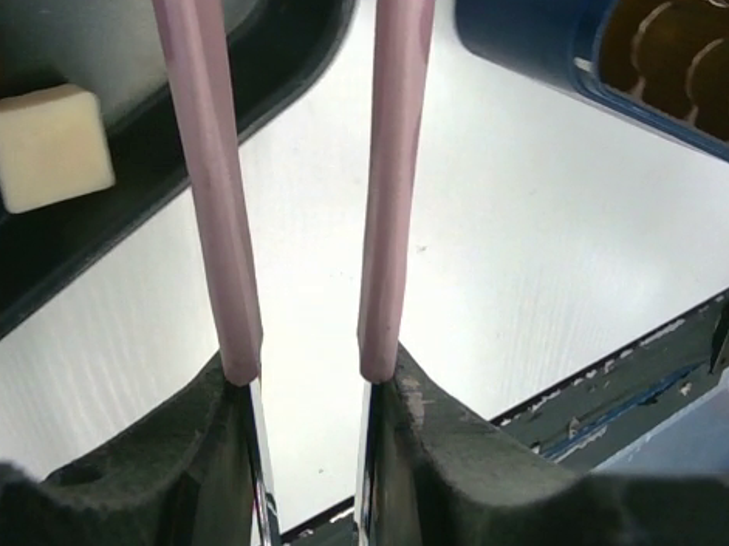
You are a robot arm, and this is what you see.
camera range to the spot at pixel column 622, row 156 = 34.2cm.
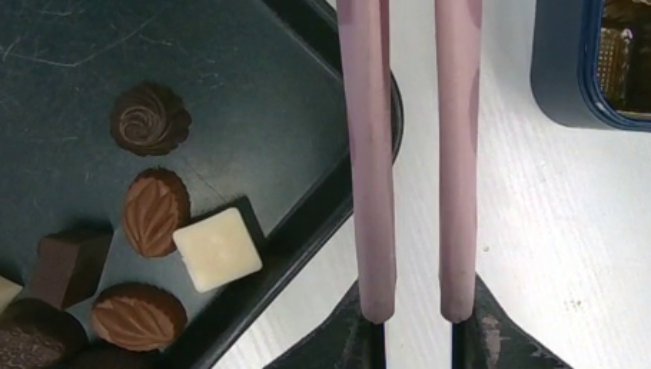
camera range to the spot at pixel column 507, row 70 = 26.3cm.
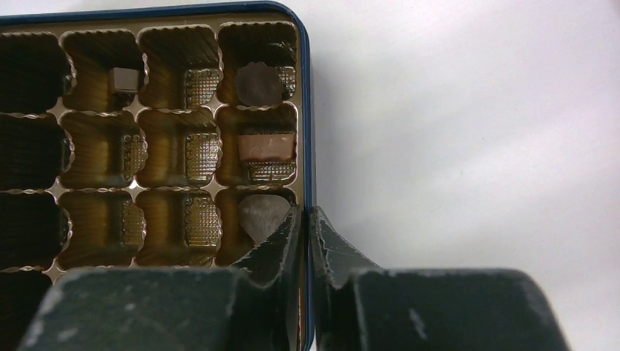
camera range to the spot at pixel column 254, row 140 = 18.2cm.
